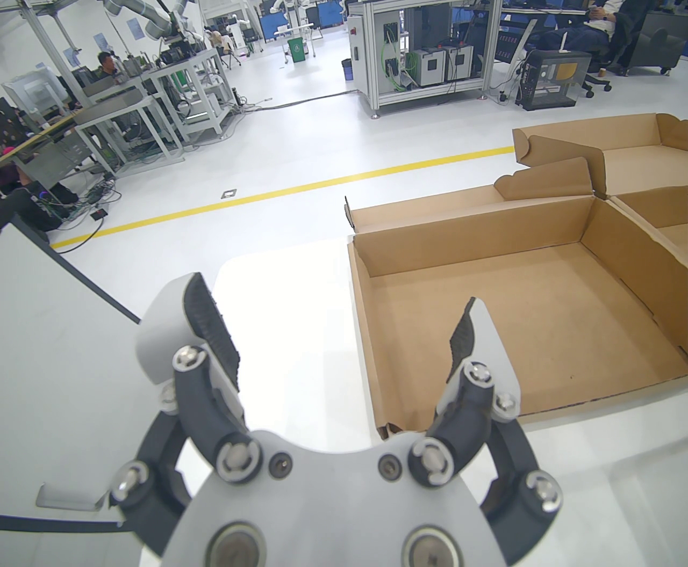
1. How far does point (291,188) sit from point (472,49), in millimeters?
about 2242 mm
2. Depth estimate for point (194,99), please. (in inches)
about 119.7 in
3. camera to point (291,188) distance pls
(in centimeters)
about 208.3 cm
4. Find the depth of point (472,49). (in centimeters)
about 229.5 cm
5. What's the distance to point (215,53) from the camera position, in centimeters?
about 311.4 cm
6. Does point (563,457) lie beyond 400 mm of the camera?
no
